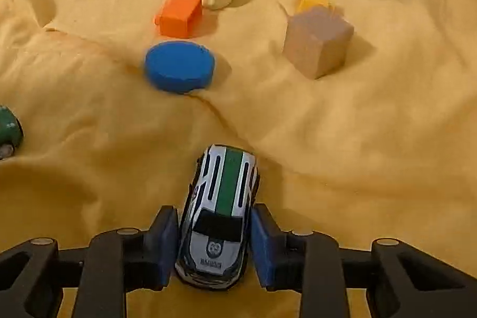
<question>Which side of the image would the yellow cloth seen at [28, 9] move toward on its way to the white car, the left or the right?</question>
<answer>Right.</answer>
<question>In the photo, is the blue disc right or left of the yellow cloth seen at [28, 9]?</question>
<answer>Right.</answer>
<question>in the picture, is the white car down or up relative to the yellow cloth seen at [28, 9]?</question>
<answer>Down.</answer>
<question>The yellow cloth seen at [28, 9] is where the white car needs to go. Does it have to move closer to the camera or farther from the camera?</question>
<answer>Farther.</answer>
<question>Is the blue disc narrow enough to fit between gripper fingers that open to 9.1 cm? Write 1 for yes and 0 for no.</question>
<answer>1</answer>
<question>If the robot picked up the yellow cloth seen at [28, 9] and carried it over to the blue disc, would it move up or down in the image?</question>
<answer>Down.</answer>
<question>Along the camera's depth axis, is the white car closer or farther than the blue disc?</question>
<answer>Closer.</answer>
